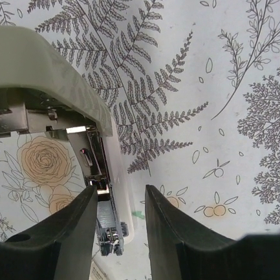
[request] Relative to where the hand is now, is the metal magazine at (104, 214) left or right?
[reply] For the metal magazine at (104, 214), it's left.
